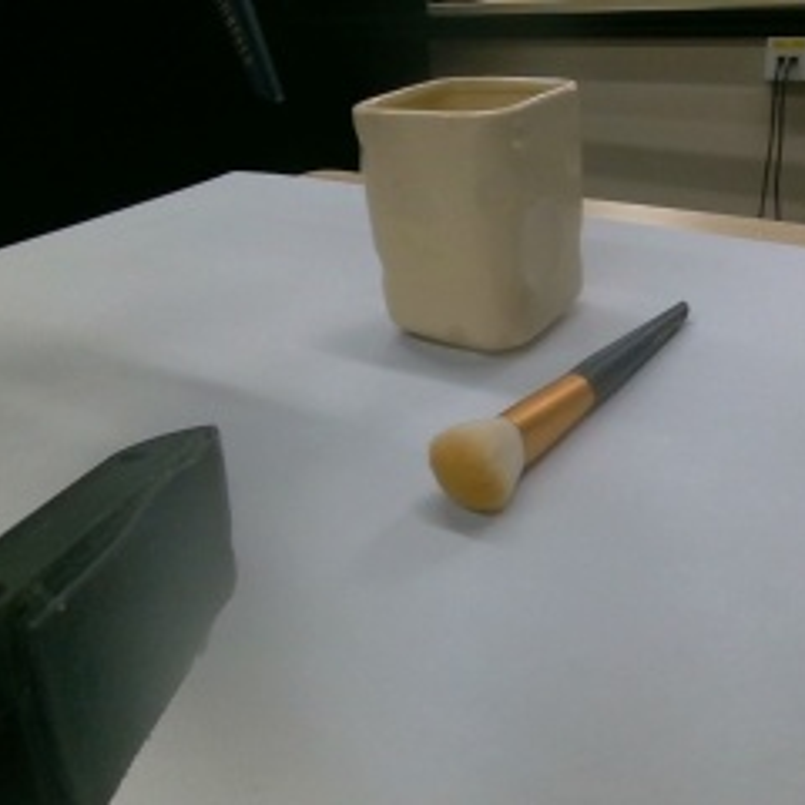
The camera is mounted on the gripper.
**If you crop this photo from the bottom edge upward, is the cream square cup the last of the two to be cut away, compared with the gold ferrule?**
yes

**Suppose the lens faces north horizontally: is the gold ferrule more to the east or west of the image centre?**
east

